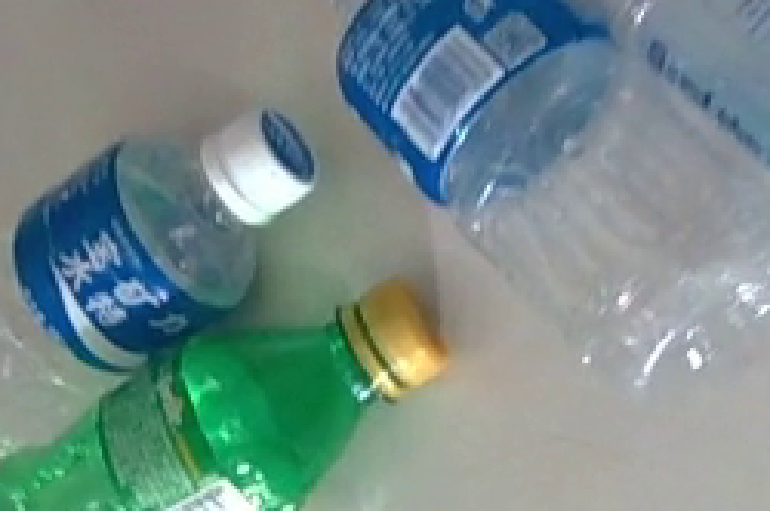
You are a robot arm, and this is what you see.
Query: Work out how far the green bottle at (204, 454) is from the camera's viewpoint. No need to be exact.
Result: 0.33 m.
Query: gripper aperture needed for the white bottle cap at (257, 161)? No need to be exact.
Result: 0.03 m.
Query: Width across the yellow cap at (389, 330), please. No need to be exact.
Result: 0.02 m.
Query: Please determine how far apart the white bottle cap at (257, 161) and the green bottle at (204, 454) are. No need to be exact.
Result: 0.08 m.
